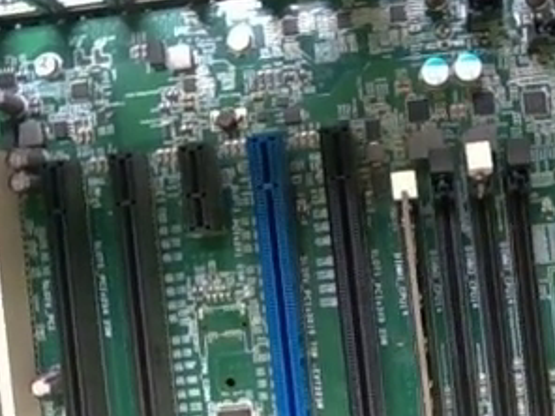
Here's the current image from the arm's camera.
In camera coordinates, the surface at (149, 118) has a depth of 22.7 cm.
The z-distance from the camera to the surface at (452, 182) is 19.7 cm.
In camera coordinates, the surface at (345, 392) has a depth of 21.3 cm.
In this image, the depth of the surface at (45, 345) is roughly 23.1 cm.
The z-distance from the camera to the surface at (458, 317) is 20.5 cm.
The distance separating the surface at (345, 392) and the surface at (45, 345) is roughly 9.1 cm.
